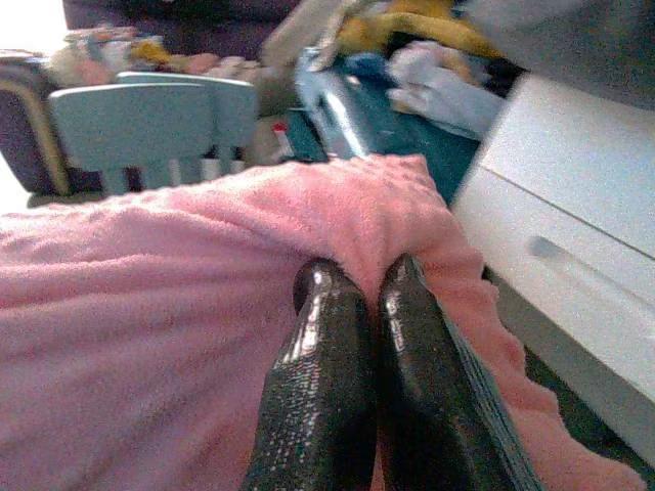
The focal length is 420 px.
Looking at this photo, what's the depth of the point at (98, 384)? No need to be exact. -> About 9 centimeters from the camera.
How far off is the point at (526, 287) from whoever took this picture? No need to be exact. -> That's 40 centimeters.
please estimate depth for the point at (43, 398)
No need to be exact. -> Its depth is about 9 centimeters.
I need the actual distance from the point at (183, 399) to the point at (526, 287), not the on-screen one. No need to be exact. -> 38 centimeters
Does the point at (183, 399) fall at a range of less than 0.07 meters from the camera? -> No.
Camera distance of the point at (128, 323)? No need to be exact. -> Around 10 centimeters.
